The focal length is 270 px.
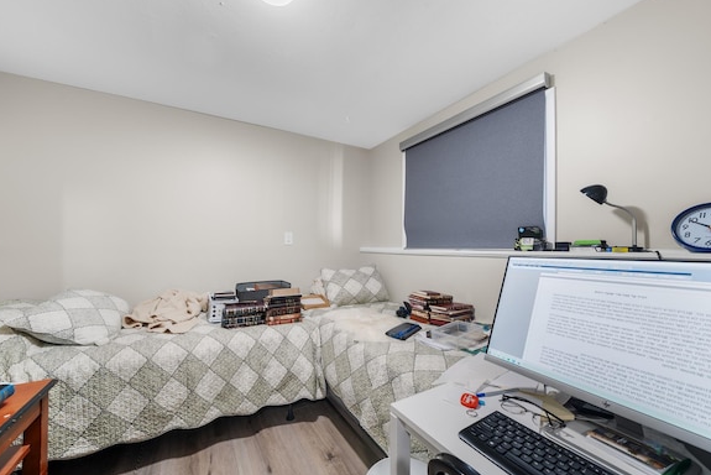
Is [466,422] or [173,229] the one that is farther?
[173,229]

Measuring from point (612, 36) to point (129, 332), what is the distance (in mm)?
3107

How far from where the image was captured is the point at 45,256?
1.75m

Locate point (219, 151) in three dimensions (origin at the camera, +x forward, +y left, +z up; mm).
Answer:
(2378, 1218, 756)

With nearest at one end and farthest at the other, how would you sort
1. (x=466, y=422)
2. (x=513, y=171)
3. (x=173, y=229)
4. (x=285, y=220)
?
(x=466, y=422)
(x=513, y=171)
(x=173, y=229)
(x=285, y=220)

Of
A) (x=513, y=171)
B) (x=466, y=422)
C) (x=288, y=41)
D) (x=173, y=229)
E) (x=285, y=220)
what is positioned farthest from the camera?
(x=285, y=220)

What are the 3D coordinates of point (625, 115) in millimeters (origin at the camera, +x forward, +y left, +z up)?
(1413, -1281, 578)

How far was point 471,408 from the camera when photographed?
32.3 inches

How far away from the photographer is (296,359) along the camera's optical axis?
5.92ft

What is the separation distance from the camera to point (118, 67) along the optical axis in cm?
170

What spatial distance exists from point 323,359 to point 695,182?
81.3 inches

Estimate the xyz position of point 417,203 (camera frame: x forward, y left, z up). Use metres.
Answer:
(2.56, -0.55, 0.30)

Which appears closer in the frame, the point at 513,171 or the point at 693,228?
the point at 693,228

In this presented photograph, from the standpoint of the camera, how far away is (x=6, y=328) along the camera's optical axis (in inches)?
47.2

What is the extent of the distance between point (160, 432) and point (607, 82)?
9.71 feet

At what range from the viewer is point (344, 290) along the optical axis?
2505 mm

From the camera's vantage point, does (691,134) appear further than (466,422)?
Yes

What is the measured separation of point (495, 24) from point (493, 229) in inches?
45.2

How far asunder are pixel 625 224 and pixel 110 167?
10.6 ft

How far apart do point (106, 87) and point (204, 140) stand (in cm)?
68

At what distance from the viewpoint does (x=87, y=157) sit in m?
1.90

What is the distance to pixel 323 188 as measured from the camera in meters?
2.89

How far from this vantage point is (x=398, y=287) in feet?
8.78
